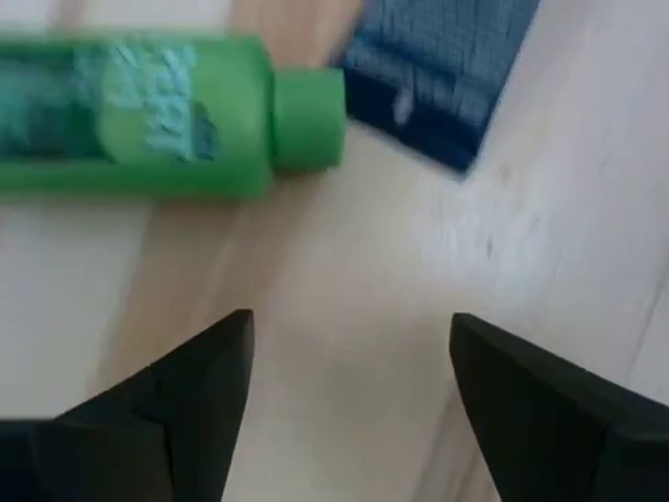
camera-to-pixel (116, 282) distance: 12.0 centimetres.
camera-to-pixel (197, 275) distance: 12.1 centimetres.
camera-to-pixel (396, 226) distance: 12.3 centimetres.
